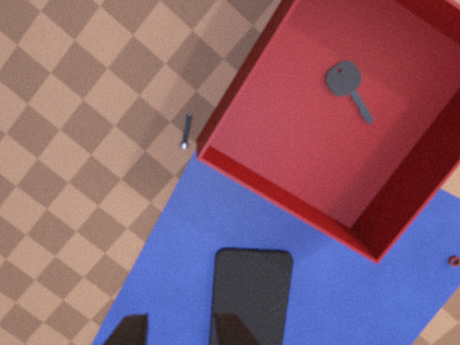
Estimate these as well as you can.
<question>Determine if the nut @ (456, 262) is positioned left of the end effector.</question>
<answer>No.</answer>
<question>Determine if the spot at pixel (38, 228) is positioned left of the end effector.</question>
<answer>Yes.</answer>
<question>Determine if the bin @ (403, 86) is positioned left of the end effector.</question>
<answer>No.</answer>
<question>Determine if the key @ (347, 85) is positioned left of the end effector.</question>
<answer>No.</answer>
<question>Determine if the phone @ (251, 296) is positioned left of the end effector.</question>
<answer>No.</answer>
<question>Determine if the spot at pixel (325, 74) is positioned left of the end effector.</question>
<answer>No.</answer>
